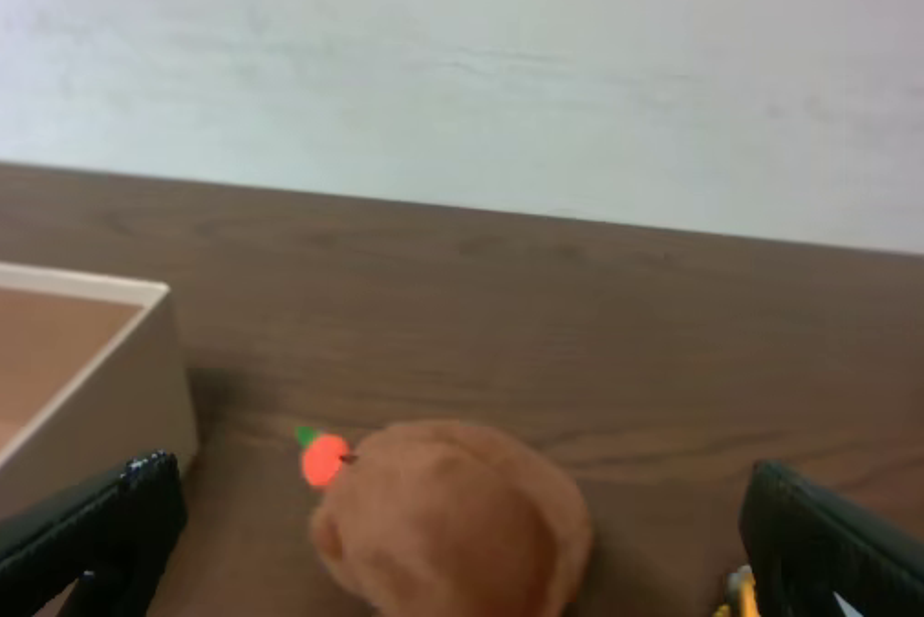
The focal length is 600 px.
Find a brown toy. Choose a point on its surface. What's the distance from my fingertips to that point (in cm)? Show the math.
Where the fingertips would meet: pixel (452, 503), depth ~ 9.5 cm
Brown toy: pixel (452, 533), depth ~ 19.5 cm
Ahead = object depth - fingertip depth = 19.5 - 9.5 = 10.0 cm
Right of the fingertips ~ 0.0 cm
Down from the fingertips ~ 4.7 cm
Total distance = sqrt(ahead**2 + right**2 + down**2) = sqrt(10.0**2 + 0.0**2 + 4.7**2) = 11.0 cm
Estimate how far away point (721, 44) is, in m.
0.517
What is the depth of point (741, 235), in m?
0.610
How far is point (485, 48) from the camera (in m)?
0.525
